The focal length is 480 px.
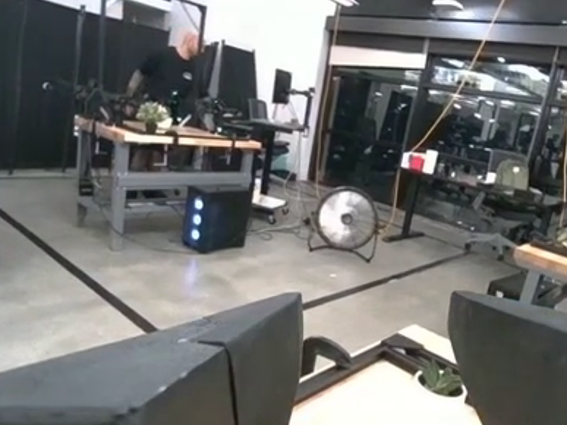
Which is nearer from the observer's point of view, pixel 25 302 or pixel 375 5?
pixel 25 302

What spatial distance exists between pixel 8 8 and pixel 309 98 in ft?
8.829

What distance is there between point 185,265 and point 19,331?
1.199 m

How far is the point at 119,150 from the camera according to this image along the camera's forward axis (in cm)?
335.1

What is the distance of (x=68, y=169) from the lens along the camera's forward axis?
4.914 meters

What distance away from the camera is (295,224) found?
15.672ft

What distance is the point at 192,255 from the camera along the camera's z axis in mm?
3607

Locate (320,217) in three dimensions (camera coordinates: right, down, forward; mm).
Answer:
(330, 48, 4183)

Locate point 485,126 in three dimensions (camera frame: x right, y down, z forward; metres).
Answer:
(2.102, -0.893, 4.777)

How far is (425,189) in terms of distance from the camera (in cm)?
501.7

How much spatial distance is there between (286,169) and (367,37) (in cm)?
180.1

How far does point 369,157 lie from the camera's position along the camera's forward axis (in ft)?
17.391

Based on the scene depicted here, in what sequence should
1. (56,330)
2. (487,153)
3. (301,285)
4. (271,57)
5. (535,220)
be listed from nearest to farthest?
(56,330) < (301,285) < (535,220) < (487,153) < (271,57)

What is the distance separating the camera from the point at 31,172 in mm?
4681

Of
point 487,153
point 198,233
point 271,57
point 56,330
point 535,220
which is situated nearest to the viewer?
point 56,330

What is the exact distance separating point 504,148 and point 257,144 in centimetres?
253.3

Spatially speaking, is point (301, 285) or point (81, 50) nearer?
point (301, 285)

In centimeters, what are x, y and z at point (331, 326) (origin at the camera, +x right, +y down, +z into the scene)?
(28.5, 66.2, 273.4)

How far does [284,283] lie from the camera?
328.2 cm

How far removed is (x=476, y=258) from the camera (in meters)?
4.481

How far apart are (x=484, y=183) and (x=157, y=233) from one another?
9.583ft

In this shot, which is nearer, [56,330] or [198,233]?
[56,330]

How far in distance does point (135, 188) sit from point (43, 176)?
86.70 inches
